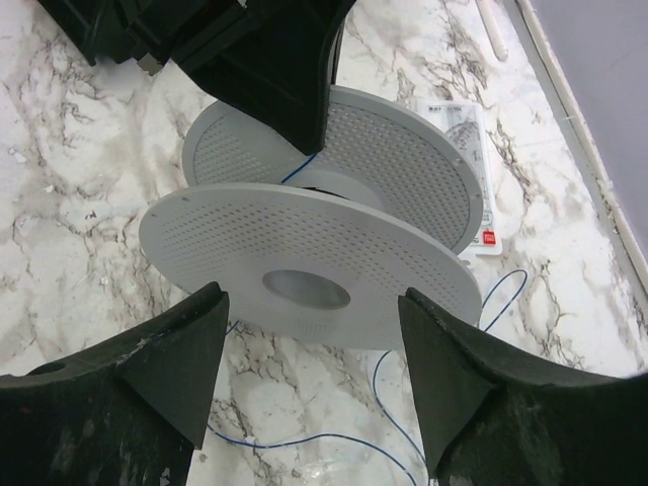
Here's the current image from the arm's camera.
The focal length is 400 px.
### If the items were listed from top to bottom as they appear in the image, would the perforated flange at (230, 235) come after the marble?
yes

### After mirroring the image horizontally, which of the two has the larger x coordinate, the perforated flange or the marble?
the marble

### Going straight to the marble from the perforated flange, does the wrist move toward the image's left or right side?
left

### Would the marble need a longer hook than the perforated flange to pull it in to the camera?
yes

